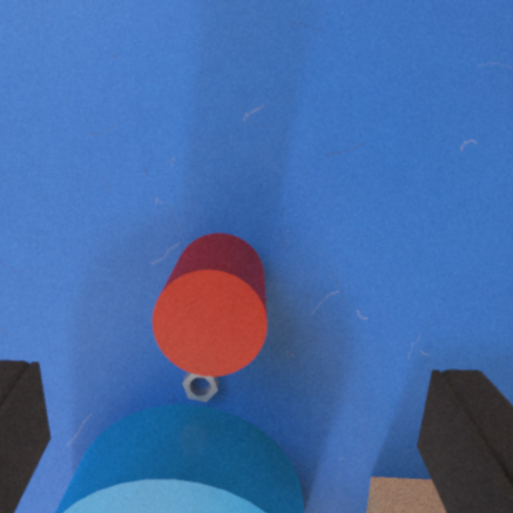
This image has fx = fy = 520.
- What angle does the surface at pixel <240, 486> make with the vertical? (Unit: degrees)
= 0
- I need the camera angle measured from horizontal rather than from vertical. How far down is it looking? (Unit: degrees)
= 75
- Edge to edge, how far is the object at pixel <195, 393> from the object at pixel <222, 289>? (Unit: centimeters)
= 2.2
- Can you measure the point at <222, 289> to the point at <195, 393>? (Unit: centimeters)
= 7.5
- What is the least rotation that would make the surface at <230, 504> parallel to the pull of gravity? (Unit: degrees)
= 90
